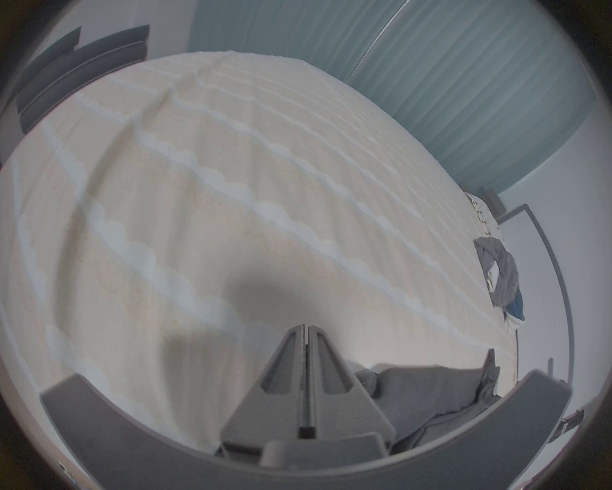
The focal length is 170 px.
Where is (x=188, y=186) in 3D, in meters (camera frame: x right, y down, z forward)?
(-0.084, -0.042, 0.101)

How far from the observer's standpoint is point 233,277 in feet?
0.304

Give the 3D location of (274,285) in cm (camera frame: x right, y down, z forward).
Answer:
(-1.9, 2.5, 10.1)

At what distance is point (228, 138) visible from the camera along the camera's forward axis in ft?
0.444

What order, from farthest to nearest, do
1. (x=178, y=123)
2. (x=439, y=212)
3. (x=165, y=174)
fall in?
(x=439, y=212) > (x=178, y=123) > (x=165, y=174)

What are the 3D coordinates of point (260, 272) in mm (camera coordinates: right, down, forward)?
(-28, 17, 101)

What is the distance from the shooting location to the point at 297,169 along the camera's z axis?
0.156 m

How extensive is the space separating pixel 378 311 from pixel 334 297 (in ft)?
0.151

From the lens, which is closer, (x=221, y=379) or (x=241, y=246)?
(x=221, y=379)

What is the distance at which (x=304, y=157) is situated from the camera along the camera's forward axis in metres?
0.170

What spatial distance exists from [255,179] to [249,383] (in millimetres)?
142

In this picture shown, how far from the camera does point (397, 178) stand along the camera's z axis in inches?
10.33

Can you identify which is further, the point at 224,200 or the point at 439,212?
the point at 439,212

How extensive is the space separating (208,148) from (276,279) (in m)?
0.129

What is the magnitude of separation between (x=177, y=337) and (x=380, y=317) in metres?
0.144

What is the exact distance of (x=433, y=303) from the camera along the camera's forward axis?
0.543 ft

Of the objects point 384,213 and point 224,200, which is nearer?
point 224,200

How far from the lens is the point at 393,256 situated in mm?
164

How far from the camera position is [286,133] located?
0.177 meters

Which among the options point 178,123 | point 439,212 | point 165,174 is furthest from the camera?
point 439,212

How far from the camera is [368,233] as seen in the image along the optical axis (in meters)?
0.161

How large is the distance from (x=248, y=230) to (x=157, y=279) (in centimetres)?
6.4

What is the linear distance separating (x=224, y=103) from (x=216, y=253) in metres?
0.205
